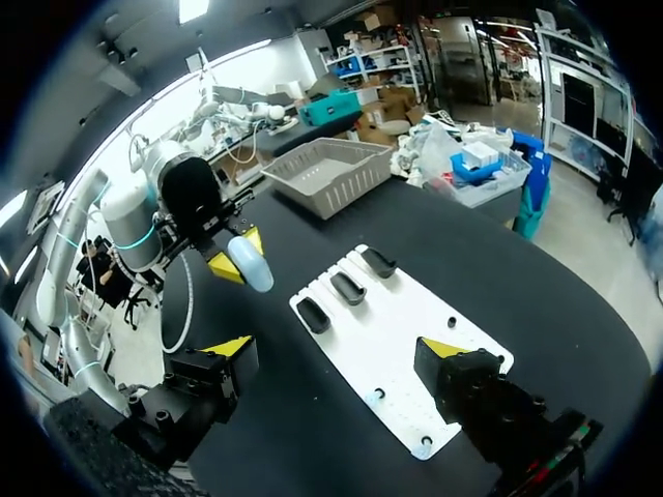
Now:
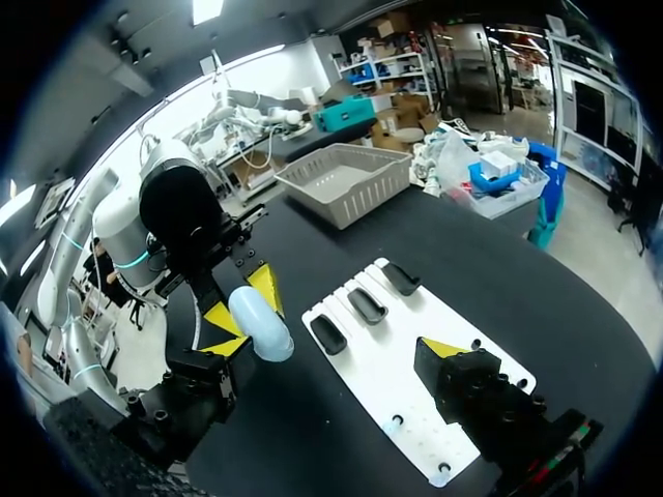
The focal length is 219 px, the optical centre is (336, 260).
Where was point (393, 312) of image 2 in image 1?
[372, 293]
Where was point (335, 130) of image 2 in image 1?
[321, 124]
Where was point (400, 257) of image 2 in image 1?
[380, 243]
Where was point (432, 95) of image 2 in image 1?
[419, 87]
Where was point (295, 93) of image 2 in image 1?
[282, 87]
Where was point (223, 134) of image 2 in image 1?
[210, 130]
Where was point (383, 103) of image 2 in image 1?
[369, 96]
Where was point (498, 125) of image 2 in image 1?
[486, 117]
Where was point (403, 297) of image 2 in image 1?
[382, 280]
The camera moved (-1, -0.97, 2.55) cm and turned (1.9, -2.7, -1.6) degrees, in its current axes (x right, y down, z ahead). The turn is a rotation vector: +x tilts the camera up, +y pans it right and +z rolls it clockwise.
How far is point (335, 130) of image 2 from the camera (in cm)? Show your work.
Match in image 1: (321, 124)
Lens distortion: too large to triangulate
Depth by eye ≈ 119.5 cm
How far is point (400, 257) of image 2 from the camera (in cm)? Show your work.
Match in image 1: (380, 243)
Lens distortion: small
Corrected for the turn = (380, 243) rotated by (-1.9, 2.7, 1.6) degrees = (391, 252)
Parallax in x = 391 - 400 = -9 px, too small to triangulate
Depth by eye ≈ 34.7 cm
